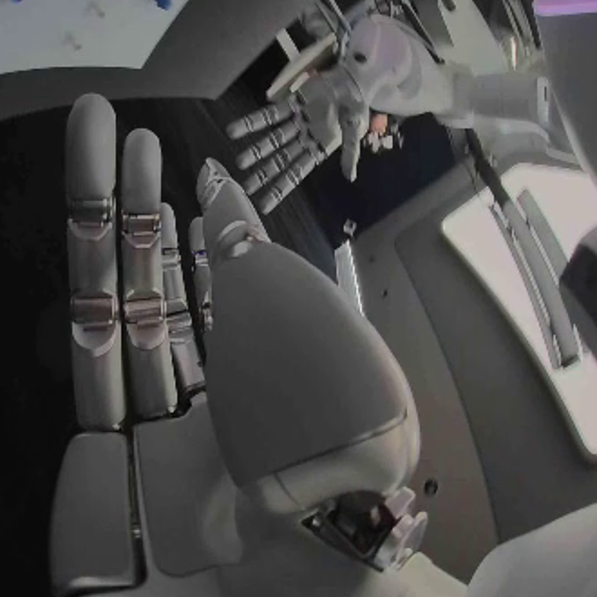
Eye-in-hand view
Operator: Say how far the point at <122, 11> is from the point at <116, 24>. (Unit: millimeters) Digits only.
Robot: 17
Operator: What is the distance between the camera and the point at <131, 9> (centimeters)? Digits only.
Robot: 15.2
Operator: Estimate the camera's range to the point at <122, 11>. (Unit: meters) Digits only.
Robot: 0.144
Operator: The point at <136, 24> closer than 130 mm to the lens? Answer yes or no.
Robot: no
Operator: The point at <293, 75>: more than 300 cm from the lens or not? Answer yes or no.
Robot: no
